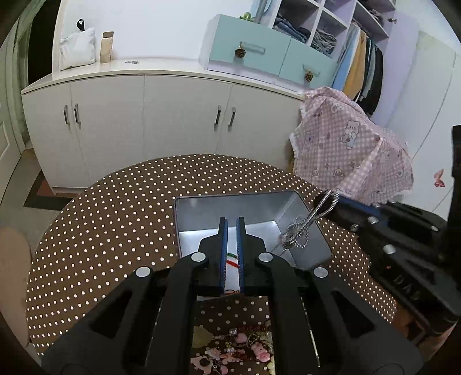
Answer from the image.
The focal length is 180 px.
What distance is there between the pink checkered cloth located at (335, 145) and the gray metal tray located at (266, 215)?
69.7 cm
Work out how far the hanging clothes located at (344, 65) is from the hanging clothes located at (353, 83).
12.5 cm
